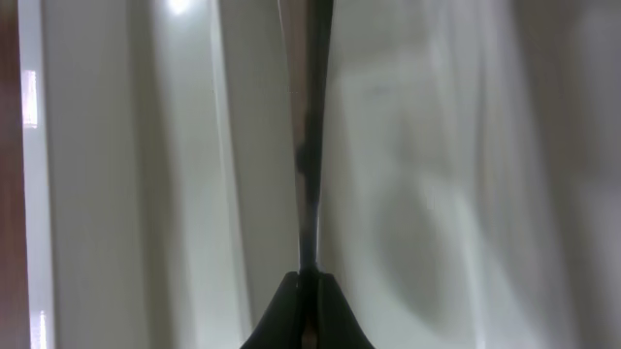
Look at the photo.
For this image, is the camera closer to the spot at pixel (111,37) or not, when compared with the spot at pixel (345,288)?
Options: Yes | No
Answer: No
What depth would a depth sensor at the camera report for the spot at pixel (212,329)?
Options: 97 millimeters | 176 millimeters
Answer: 176 millimeters
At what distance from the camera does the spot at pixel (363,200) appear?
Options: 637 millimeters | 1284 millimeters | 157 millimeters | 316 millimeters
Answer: 157 millimeters
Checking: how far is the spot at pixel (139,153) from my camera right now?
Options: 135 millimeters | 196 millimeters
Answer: 196 millimeters
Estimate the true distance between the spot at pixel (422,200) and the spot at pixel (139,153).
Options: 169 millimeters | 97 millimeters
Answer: 169 millimeters
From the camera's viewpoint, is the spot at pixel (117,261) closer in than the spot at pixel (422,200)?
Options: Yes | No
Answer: No
